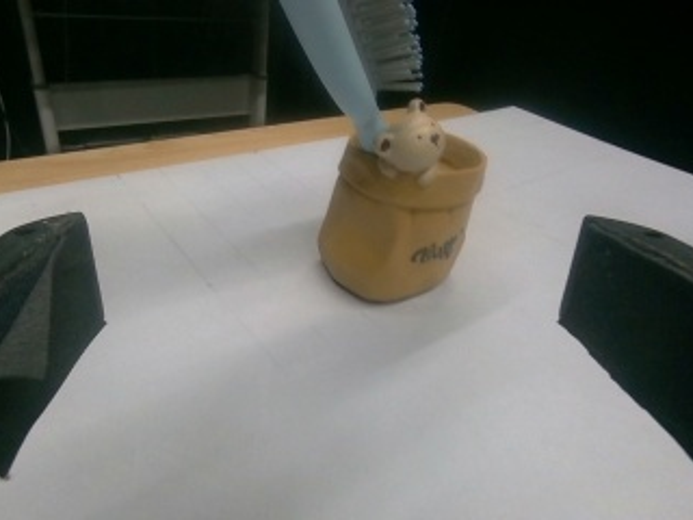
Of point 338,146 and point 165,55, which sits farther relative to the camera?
point 165,55

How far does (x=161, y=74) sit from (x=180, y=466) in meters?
1.692

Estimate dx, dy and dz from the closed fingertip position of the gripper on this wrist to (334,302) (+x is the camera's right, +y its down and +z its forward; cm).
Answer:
(-0.3, 2.8, 15.2)

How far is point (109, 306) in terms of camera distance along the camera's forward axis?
0.745ft

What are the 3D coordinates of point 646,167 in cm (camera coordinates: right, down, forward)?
(31.7, -9.8, 52.4)

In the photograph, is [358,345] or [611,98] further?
[611,98]

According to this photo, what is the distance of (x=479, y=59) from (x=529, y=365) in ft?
4.555

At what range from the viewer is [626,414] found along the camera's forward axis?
22.6 centimetres

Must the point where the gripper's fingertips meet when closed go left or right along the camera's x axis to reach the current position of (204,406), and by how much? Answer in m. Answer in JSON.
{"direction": "left", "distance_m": 0.054}

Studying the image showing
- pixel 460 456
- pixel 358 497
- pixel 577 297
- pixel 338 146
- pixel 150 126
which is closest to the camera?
pixel 577 297

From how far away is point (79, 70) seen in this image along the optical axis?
4.675 ft

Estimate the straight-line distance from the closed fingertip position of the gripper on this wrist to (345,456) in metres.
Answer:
0.110

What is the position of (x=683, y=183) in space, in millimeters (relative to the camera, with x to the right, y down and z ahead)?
(339, -78, 502)

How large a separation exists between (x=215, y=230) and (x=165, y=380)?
12.5 cm

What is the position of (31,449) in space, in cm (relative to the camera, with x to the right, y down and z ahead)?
(-11.4, 6.9, 16.1)

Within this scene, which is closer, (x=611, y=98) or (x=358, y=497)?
(x=358, y=497)

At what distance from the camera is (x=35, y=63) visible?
4.199 ft

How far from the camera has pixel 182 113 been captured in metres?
1.689

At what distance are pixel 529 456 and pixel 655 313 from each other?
142 millimetres

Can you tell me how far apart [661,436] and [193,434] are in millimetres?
203

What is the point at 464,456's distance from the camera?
0.193m

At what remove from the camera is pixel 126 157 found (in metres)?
0.412

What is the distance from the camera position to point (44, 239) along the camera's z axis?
0.227 ft

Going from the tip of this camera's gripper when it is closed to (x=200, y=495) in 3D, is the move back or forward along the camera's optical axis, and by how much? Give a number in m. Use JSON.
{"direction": "forward", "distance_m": 0.052}

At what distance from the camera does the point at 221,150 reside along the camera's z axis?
450 millimetres

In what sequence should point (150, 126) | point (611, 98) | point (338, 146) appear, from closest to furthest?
1. point (338, 146)
2. point (611, 98)
3. point (150, 126)

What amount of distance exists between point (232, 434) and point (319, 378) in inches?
1.88
